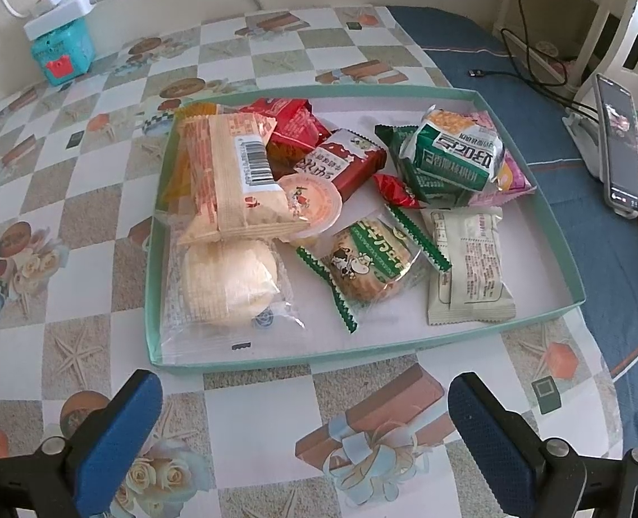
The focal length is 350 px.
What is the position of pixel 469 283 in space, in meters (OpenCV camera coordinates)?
(0.098, 0.015, 0.209)

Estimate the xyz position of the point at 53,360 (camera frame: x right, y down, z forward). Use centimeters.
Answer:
(-19.2, 7.2, 18.8)

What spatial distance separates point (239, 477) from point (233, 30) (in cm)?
51.1

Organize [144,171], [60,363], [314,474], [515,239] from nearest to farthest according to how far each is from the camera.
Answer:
[314,474], [60,363], [515,239], [144,171]

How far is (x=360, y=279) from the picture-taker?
0.202m

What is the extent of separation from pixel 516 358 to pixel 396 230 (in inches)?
4.81

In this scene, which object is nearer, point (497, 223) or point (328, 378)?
point (328, 378)

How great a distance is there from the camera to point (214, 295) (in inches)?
7.11

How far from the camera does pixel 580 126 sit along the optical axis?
1.082 ft

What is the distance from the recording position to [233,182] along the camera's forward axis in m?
0.161

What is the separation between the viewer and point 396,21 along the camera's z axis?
0.430 m

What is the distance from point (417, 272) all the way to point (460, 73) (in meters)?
0.302

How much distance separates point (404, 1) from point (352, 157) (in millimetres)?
458

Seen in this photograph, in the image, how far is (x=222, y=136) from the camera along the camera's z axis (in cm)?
17.7

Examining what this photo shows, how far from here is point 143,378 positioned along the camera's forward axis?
88mm

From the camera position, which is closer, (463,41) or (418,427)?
(418,427)

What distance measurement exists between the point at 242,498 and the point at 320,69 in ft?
1.303

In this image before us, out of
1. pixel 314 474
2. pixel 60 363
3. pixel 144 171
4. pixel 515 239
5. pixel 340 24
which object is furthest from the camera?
pixel 340 24

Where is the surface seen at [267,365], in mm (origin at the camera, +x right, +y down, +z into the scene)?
(-28, 58, 182)

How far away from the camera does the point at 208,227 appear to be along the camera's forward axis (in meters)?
0.159

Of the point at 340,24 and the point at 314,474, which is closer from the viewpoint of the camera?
the point at 314,474

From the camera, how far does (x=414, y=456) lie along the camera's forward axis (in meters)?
0.169

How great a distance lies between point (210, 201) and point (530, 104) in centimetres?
41.3
